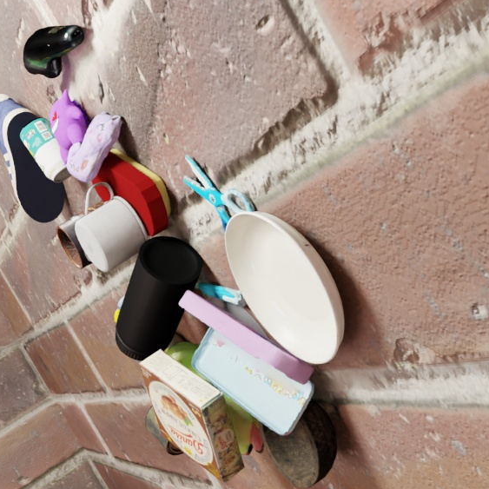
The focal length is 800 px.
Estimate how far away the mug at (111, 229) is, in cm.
108.0
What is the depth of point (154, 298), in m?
1.073
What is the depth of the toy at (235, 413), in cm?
117.5
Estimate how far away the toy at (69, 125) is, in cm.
115.2
